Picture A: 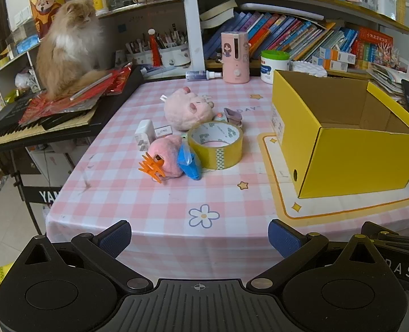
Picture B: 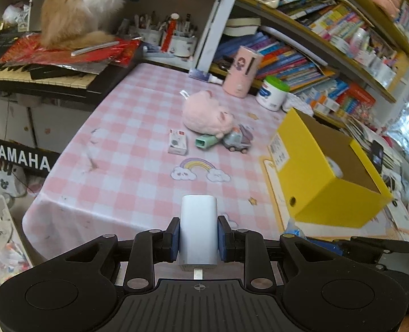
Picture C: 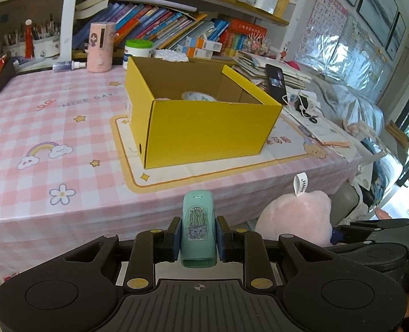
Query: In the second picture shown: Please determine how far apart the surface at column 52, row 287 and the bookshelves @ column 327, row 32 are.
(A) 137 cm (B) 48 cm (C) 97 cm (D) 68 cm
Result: C
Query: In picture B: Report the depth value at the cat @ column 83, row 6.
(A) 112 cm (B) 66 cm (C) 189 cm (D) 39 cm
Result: D
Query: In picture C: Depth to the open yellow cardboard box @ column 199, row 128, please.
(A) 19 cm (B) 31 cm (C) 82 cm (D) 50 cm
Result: B
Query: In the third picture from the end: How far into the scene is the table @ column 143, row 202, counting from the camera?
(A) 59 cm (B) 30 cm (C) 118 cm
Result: B
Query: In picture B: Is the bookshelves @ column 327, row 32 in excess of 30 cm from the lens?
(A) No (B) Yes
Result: B
